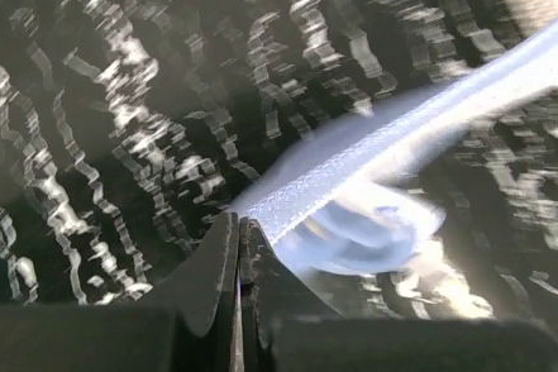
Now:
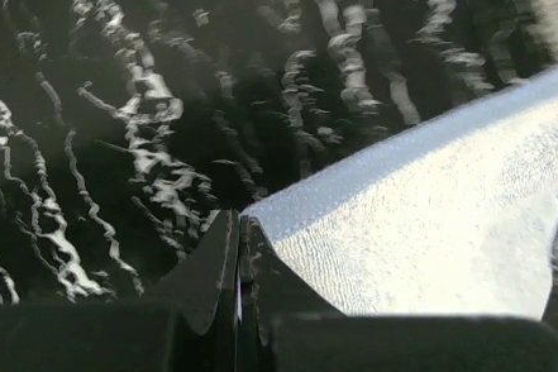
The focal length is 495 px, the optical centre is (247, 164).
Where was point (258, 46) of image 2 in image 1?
[226, 12]
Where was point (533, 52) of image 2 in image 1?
[491, 6]
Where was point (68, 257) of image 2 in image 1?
[58, 199]
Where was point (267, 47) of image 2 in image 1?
[234, 13]
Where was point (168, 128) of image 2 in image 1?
[145, 86]
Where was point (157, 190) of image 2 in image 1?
[136, 139]
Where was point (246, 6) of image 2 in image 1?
out of view
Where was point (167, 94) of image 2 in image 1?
[145, 55]
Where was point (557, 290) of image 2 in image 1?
[525, 226]
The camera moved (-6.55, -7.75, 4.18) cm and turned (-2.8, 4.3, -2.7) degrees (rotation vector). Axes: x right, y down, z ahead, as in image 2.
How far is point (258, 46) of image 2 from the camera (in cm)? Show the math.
In image 1: (226, 12)
Lens distortion: small
With the camera's turn undone = (226, 12) rotated by (2.8, -4.3, 2.7) degrees = (196, -18)
Shift in y = -18 − 46 = -64 px
Pixels from centre = -18 − 164 = -182 px
Depth = (focal length × move down − pixels from centre × move ahead) ÷ shift = (495 × (-7.75) − (-182) × 4.18) ÷ (-64) = (-3836.25 − (-760.76)) ÷ (-64) = -3075.49 ÷ (-64) = 48.1 cm
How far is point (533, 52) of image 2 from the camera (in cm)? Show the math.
In image 1: (491, 6)
Lens distortion: small
With the camera's turn undone = (491, 6) rotated by (2.8, -4.3, 2.7) degrees = (457, -5)
Shift in x = 457 − 533 = -76 px
Pixels from centre = 457 − 247 = 210 px
Depth = (focal length × move right − pixels from centre × move ahead) ÷ shift = (495 × (-6.55) − 210 × 4.18) ÷ (-76) = (-3242.25 − 877.8) ÷ (-76) = -4120.05 ÷ (-76) = 54.2 cm
